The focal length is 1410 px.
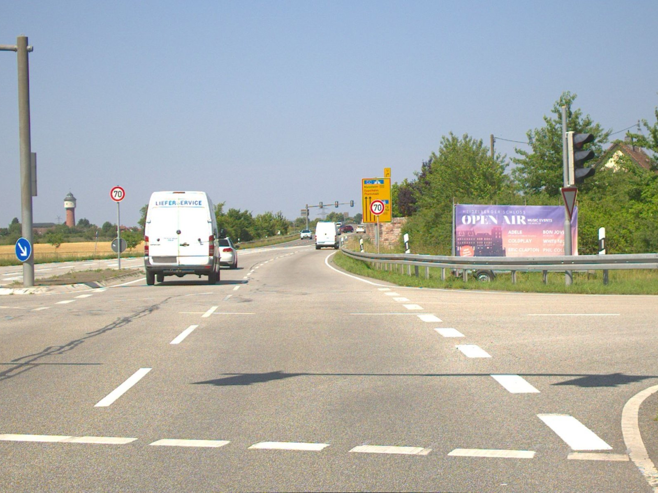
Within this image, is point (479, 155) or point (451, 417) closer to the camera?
point (451, 417)

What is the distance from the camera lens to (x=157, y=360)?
15411 mm

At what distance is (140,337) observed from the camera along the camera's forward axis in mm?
18839

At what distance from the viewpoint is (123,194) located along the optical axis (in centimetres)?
5447

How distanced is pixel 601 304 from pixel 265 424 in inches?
573

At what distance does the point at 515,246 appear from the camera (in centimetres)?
3817

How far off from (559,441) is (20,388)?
5.54 meters

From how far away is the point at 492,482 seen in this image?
8.11m

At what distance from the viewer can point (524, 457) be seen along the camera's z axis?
8901 millimetres

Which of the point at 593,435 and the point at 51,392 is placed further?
the point at 51,392

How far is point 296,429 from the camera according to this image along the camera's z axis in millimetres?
10180

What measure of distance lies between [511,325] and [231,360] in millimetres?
5706

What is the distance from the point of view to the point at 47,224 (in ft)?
118

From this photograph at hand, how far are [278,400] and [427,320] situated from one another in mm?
9407

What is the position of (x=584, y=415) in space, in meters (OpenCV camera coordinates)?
(1.94, 1.28, 10.73)

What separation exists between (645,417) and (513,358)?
4.57m

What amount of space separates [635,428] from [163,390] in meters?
4.53

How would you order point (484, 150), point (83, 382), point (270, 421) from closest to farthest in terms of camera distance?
point (270, 421) < point (83, 382) < point (484, 150)

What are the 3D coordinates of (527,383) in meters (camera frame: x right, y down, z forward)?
(1.80, 1.23, 12.78)

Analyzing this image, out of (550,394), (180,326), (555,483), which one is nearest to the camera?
(555,483)

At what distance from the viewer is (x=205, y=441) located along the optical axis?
9.70 metres

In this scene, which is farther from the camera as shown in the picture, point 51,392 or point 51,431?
point 51,392

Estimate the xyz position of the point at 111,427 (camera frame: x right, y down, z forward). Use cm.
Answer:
(-161, 133, 1045)
